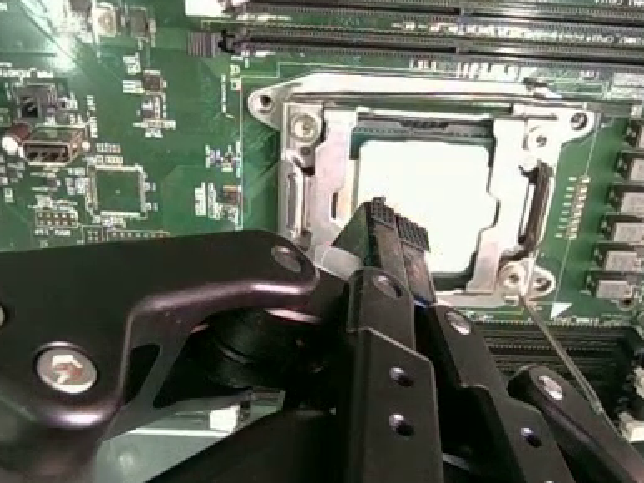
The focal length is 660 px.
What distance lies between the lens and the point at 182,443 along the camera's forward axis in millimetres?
240

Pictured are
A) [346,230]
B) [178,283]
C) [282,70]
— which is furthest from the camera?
[282,70]

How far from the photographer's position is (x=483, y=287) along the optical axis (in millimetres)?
213

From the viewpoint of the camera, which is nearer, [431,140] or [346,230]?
[346,230]

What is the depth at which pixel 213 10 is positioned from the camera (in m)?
0.169

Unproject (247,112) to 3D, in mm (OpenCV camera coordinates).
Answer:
(-22, -38, 197)

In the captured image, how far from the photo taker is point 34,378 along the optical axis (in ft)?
0.226

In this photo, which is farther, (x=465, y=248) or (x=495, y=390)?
(x=465, y=248)

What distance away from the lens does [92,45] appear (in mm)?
189

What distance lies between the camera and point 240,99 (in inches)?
7.69

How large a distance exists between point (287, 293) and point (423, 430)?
34 mm

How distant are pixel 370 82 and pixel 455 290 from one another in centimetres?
7.3

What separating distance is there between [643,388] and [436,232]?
0.091 meters

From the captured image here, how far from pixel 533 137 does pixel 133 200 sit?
123mm

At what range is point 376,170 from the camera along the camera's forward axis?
19.6 centimetres

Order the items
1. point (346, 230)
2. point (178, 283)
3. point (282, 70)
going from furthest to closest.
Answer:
1. point (282, 70)
2. point (346, 230)
3. point (178, 283)

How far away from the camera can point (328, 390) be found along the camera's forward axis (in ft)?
0.334

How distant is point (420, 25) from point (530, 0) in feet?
0.099

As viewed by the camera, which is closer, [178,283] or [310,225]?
[178,283]

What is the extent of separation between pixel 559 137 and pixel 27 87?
0.156 m

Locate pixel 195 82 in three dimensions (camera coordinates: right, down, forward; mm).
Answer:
(-36, -46, 193)

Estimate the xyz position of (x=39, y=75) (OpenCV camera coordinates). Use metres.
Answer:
(-0.081, -0.047, 0.192)

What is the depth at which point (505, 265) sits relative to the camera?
0.698ft
